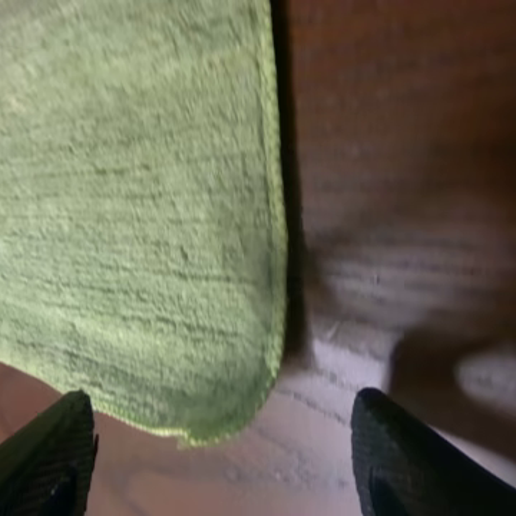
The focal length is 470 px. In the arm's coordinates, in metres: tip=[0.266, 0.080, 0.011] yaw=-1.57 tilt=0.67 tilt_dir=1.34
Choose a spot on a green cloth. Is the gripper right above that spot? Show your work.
Green cloth: pixel (59, 122)
Spot straight below the gripper: (263, 388)
Error right in the picture ≈ -0.075 m
Error up in the picture ≈ 0.058 m
Picture right, in the arm's axes = (cos(yaw), sin(yaw)) = (cos(-1.57), sin(-1.57)) = (0.001, -1.000)
Picture up, in the arm's axes = (-sin(yaw), cos(yaw)) = (1.000, 0.001)
Move = error right × picture right + error up × picture up = -0.075 × (0.001, -1.000) + 0.058 × (1.000, 0.001) = (0.058, 0.075) m
Target = tip + move = (0.266, 0.080) + (0.058, 0.075) = (0.324, 0.155) m
Length of the move = √(0.058² + 0.075²) = 0.095 m
Lined up (within 0.02 m)? 0.095 ≥ 0.02, so no
